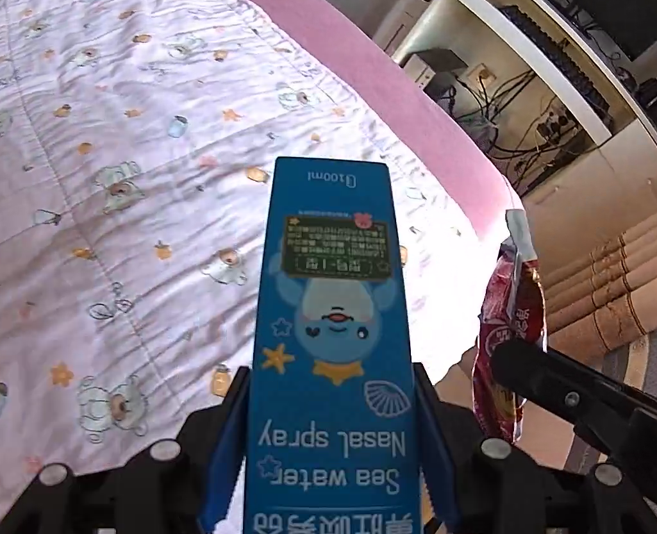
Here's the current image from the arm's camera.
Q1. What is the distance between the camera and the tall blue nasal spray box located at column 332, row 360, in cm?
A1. It's roughly 10.9 cm from the lens.

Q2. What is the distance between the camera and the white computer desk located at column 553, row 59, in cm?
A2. It's roughly 84.3 cm from the lens.

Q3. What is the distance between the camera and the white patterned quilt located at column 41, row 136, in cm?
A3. It's roughly 28.9 cm from the lens.

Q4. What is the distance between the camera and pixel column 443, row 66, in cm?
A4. It's roughly 121.2 cm from the lens.

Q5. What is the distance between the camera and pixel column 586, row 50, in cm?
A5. It's roughly 73.7 cm from the lens.

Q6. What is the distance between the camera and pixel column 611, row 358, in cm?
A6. It's roughly 75.6 cm from the lens.

